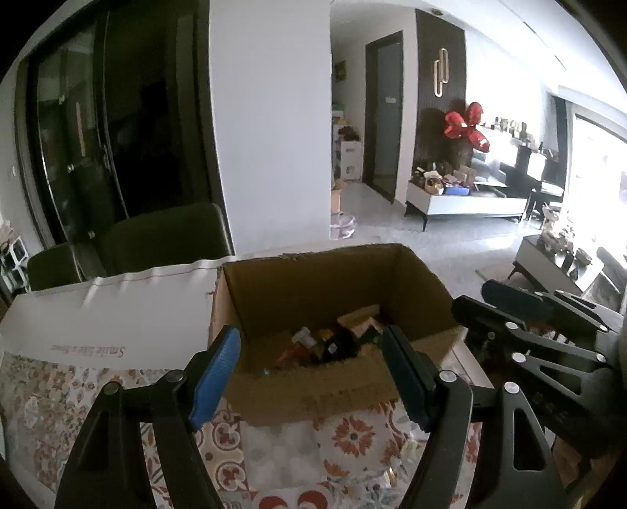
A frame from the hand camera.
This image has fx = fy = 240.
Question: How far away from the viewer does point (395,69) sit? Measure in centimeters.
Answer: 194.3 centimeters

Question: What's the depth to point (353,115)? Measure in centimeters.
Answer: 307.9 centimeters

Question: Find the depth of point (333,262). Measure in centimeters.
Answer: 29.0 centimeters

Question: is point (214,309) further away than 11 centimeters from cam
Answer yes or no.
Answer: yes

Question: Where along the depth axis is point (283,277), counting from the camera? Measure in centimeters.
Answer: 29.0 centimeters

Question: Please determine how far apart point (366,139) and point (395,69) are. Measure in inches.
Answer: 44.8 inches

